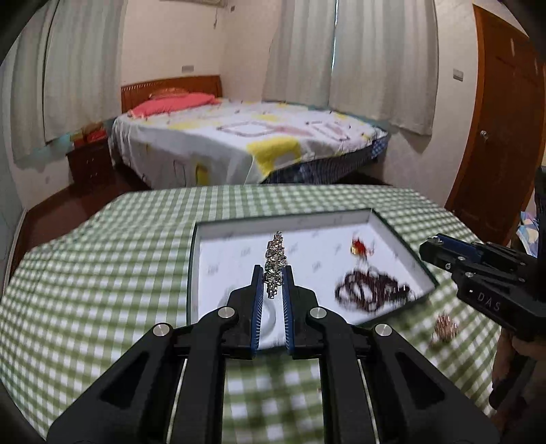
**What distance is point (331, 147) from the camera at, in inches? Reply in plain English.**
From the viewpoint of this photo, point (331, 147) is 34.0in away.

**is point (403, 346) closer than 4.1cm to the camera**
No

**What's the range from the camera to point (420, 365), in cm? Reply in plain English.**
From the lens, point (420, 365) is about 4.4cm away.

